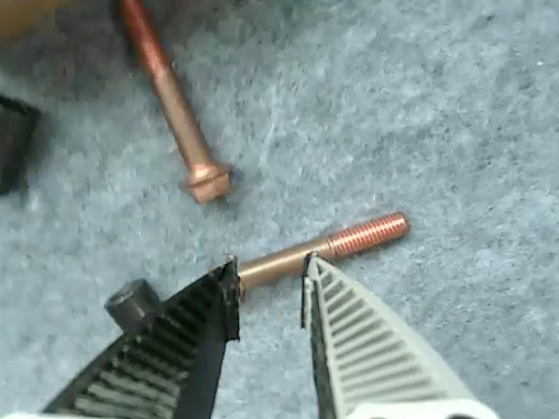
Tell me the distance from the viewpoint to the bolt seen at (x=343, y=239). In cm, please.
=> 18.2
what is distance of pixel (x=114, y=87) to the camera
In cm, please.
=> 17.5
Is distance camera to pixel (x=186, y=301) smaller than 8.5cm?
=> No.
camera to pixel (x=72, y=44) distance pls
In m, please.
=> 0.171
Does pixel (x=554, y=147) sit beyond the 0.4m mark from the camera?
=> No.
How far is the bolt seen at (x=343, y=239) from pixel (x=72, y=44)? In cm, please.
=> 11.8
